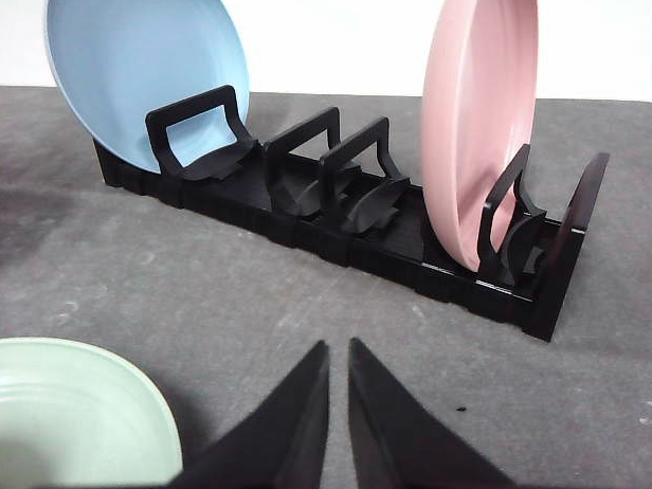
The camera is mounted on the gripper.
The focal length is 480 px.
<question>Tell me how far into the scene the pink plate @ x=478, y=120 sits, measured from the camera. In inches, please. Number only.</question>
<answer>14.0</answer>
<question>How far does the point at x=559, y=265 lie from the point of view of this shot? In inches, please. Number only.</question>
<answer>10.3</answer>
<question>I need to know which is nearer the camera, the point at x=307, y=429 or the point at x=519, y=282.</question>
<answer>point at x=307, y=429</answer>
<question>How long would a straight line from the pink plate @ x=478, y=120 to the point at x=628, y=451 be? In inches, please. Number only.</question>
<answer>9.2</answer>
